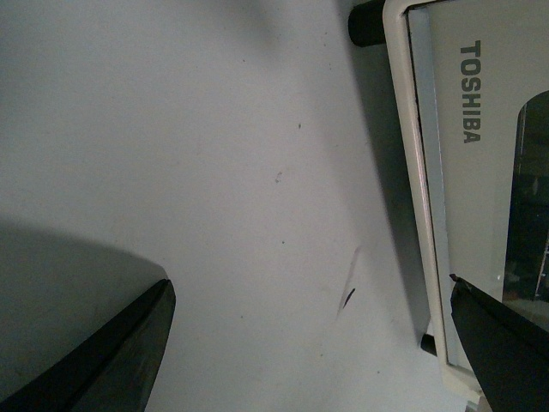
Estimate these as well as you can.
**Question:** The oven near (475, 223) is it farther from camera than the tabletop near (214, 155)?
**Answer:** Yep

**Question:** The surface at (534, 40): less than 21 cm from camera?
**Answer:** Yep

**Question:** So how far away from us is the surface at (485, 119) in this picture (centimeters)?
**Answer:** 13.1

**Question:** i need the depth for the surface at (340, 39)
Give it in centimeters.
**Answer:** 13.7

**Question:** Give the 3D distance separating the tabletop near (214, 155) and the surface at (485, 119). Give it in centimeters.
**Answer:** 10.5

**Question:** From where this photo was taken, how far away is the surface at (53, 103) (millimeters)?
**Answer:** 68

